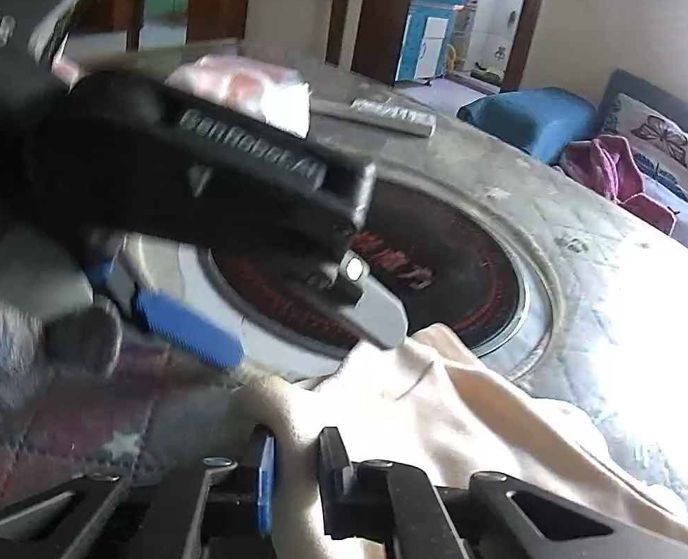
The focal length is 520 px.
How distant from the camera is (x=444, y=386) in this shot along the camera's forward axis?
222 mm

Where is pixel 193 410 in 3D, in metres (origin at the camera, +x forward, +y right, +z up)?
(0.227, -0.069, -0.060)

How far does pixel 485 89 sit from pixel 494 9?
2.832ft

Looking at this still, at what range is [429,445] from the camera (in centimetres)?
18.7

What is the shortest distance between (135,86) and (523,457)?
18.6cm

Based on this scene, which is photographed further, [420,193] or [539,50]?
[539,50]

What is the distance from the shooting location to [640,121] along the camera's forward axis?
1.495m

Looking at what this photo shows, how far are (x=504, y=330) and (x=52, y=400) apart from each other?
0.876ft

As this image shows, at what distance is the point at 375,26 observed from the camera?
2353 millimetres

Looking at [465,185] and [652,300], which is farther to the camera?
[465,185]

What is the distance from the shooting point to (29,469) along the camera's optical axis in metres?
0.180

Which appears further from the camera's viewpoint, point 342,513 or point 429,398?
point 429,398

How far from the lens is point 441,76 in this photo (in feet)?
12.063

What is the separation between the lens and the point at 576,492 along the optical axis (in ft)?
0.597

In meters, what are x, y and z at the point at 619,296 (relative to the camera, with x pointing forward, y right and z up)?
(0.383, 0.225, -0.010)

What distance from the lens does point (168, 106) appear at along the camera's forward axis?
118mm

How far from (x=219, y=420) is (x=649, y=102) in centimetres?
187.2
